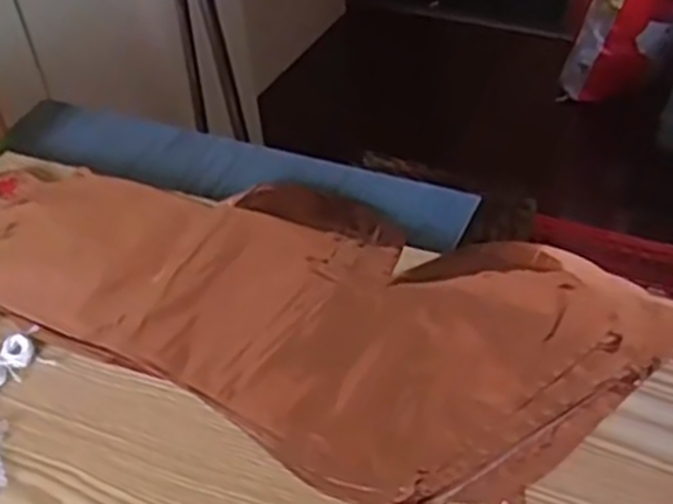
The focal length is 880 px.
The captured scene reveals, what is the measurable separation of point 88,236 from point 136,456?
0.605ft

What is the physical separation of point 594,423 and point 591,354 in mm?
47

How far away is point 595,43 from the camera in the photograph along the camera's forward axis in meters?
2.05

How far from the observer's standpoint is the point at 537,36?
2495mm

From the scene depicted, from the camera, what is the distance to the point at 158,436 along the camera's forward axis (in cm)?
48.6

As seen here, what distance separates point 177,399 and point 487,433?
0.583 ft

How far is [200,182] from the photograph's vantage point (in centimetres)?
70.1

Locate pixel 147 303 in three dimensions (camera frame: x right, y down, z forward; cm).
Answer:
(-12.1, 3.4, 55.5)

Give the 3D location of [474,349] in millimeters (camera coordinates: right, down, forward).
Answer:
(81, 58, 513)

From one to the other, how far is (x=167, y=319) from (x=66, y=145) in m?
0.25

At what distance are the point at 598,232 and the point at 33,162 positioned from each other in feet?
1.95

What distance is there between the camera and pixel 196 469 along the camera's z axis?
0.47 meters

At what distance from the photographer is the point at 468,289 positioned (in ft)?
1.83

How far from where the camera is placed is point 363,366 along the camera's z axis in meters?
0.50

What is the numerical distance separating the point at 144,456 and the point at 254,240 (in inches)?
6.77

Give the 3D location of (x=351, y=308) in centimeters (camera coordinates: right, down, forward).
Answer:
(0.9, 3.6, 53.9)

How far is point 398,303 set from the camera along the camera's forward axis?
548mm

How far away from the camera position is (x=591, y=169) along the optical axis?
2.27 metres
